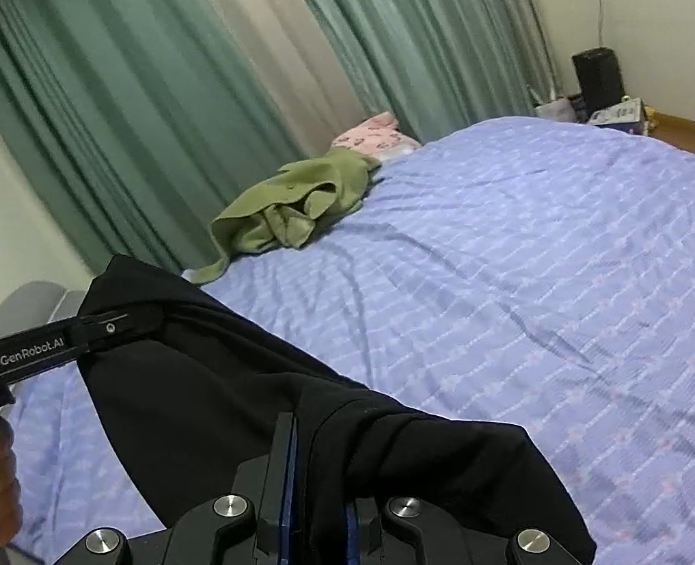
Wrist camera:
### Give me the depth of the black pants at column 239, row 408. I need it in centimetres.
14.5 centimetres

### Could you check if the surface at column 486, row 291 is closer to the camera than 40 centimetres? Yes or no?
No

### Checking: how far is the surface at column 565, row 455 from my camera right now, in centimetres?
45.7 centimetres

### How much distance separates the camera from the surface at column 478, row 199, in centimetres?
109.5 centimetres

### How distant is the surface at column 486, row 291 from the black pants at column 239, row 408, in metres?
0.695 metres

